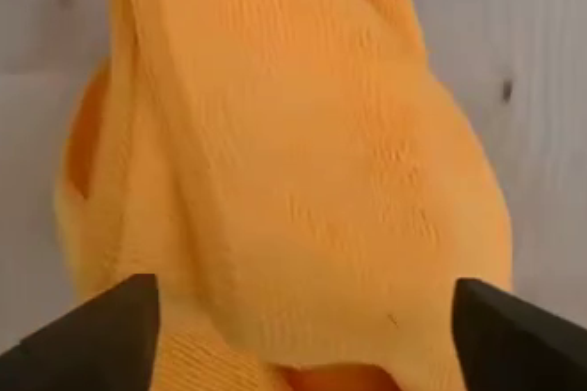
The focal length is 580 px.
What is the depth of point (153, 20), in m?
0.113
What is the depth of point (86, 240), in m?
0.127
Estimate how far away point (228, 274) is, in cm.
10.8
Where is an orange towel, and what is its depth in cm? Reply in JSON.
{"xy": [290, 214], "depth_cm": 11.2}
